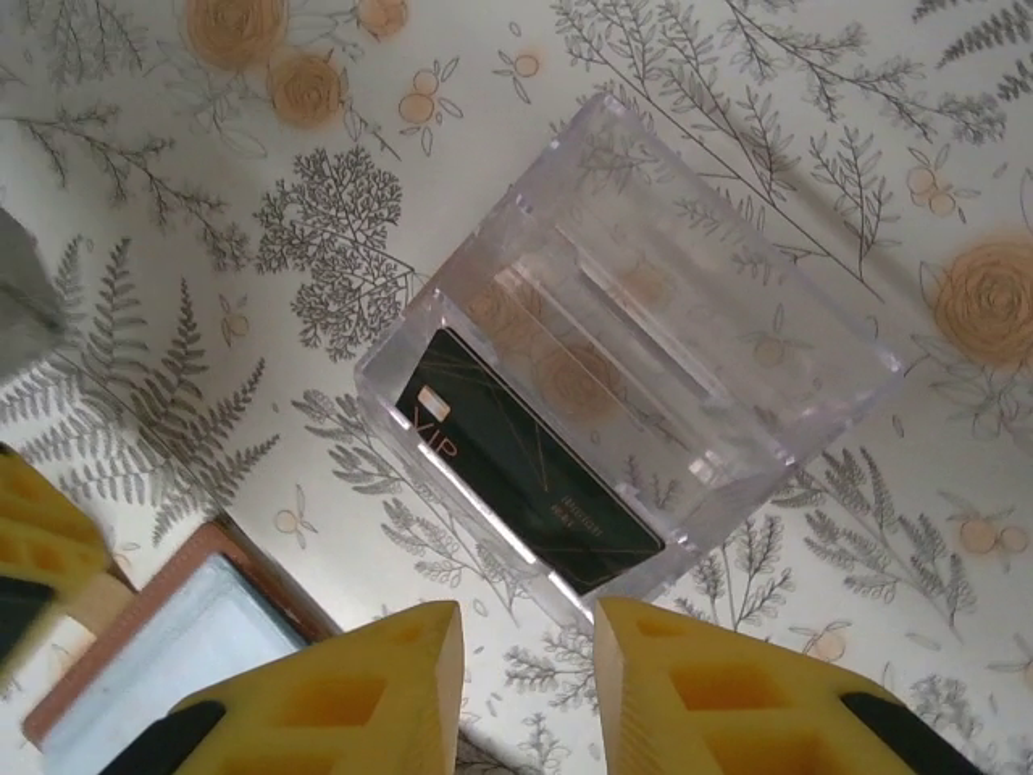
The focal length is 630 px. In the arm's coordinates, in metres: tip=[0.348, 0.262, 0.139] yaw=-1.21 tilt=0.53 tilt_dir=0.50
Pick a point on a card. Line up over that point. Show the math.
Card: pixel (533, 486)
Going straight down, the gripper lands at: (552, 534)
Error right in the picture ≈ -0.005 m
Error up in the picture ≈ 0.014 m
Picture right, in the arm's axes = (cos(yaw), sin(yaw)) = (cos(-1.21), sin(-1.21)) = (0.353, -0.936)
Picture up, in the arm's axes = (-sin(yaw), cos(yaw)) = (0.936, 0.353)
Move = error right × picture right + error up × picture up = -0.005 × (0.353, -0.936) + 0.014 × (0.936, 0.353) = (0.011, 0.010) m
Goal = tip + move = (0.348, 0.262) + (0.011, 0.010) = (0.359, 0.272) m
Distance to move = √(0.011² + 0.010²) = 0.015 m
Lined up already (within 0.02 m)? 0.015 < 0.02, so yes
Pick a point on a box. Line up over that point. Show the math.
Box: pixel (727, 346)
Going straight down, the gripper lands at: (552, 534)
Error right in the picture ≈ 0.060 m
Error up in the picture ≈ 0.059 m
Picture right, in the arm's axes = (cos(yaw), sin(yaw)) = (cos(-1.21), sin(-1.21)) = (0.353, -0.936)
Picture up, in the arm's axes = (-sin(yaw), cos(yaw)) = (0.936, 0.353)
Move = error right × picture right + error up × picture up = 0.060 × (0.353, -0.936) + 0.059 × (0.936, 0.353) = (0.076, -0.035) m
Goal = tip + move = (0.348, 0.262) + (0.076, -0.035) = (0.424, 0.227) m
Distance to move = √(0.076² + (-0.035)²) = 0.084 m
Lined up already (within 0.02 m)? 0.084 ≥ 0.02, so no
